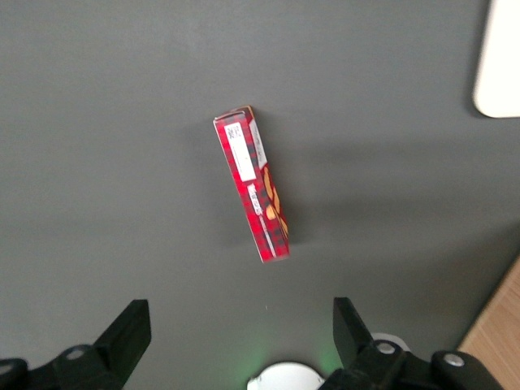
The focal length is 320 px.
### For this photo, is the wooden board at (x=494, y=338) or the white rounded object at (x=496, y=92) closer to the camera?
The white rounded object

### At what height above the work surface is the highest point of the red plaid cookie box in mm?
101 millimeters

